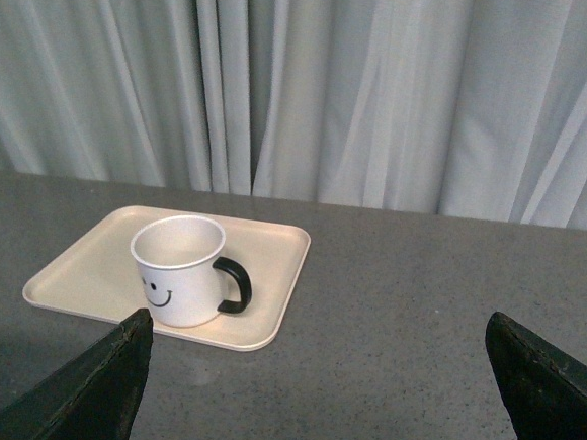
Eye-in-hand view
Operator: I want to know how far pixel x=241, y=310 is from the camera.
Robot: 16.7 inches
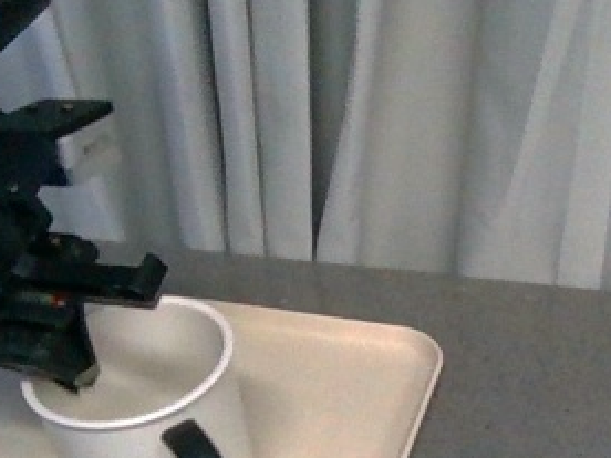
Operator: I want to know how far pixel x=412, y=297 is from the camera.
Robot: 25.0 inches
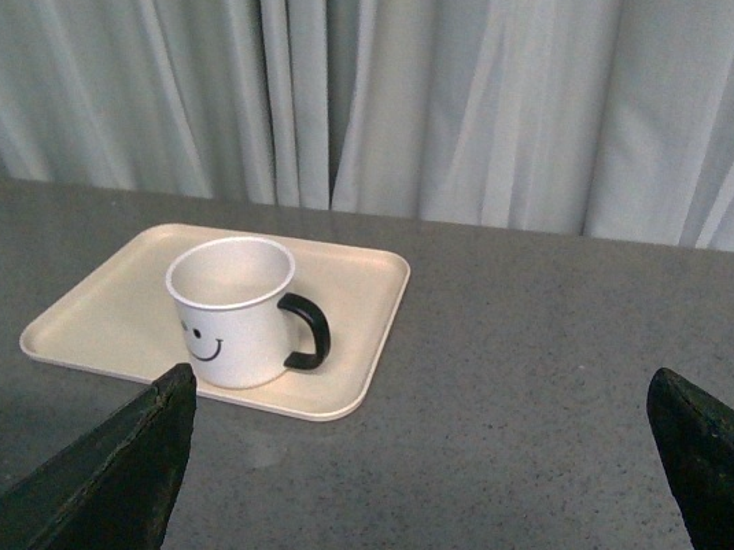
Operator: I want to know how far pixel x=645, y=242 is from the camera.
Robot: 23.7 inches
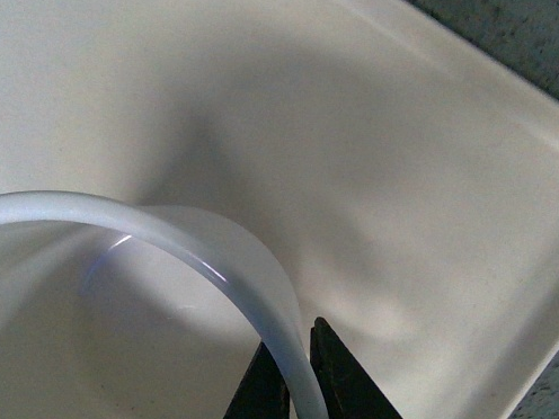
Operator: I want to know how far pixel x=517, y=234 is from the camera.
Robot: 7.0 inches
